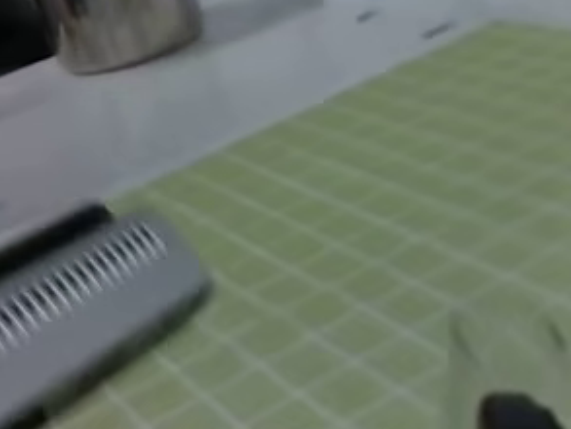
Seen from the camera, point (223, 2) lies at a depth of 1675 mm.
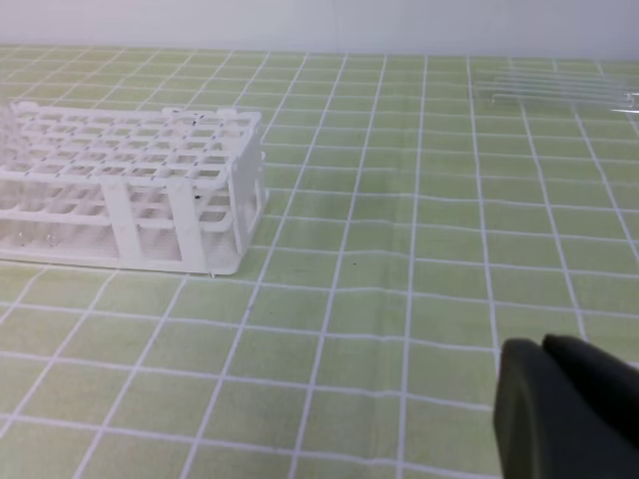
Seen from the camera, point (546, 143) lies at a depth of 528 mm.
